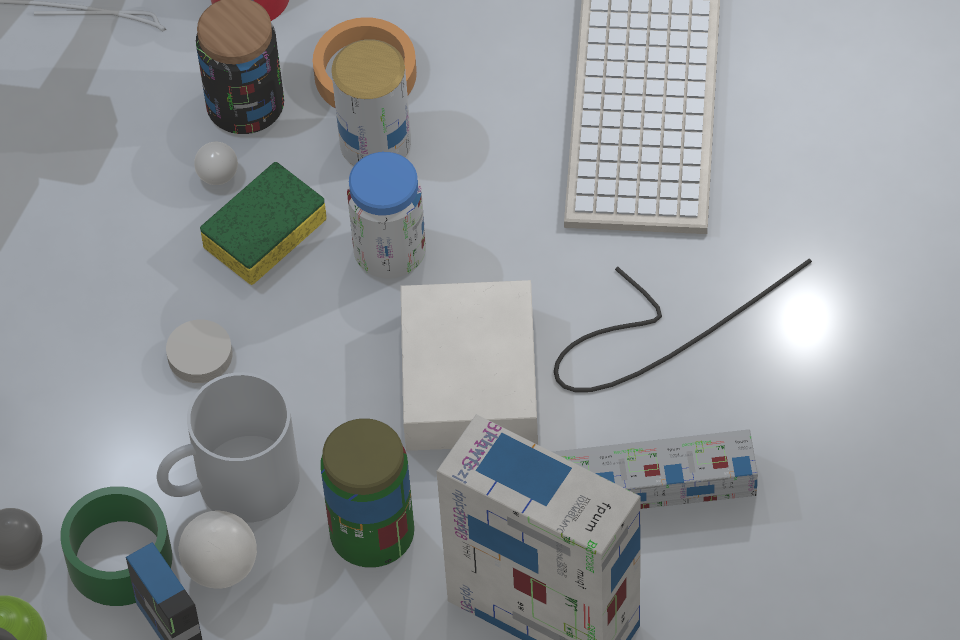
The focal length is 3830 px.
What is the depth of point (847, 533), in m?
3.298
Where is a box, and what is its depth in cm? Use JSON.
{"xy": [537, 540], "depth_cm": 308.5}
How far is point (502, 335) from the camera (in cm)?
336.2
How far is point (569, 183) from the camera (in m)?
3.487
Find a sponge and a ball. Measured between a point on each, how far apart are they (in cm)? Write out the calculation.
Sponge: pixel (263, 223), depth ≈ 345.2 cm
Ball: pixel (18, 539), depth ≈ 326.7 cm
Gap in the image plane ≈ 33.9 cm
Depth gap = 345.2 - 326.7 = 18.5 cm
Distance = √(gap in the image plane² + depth gap²) = √(33.9² + 18.5²) = 38.6 cm
